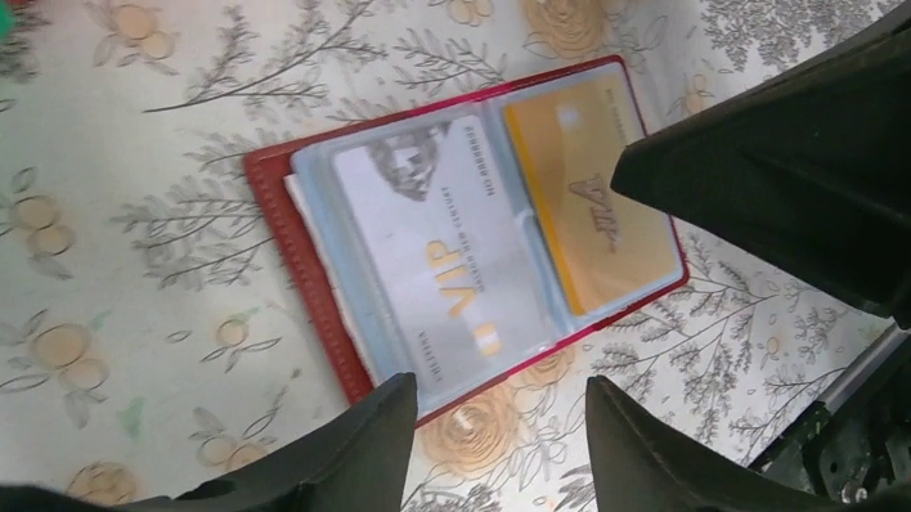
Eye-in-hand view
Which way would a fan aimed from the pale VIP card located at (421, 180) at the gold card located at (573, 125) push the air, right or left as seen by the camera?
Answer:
Right
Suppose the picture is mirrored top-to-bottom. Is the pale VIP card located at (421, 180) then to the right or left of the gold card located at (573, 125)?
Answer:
Left
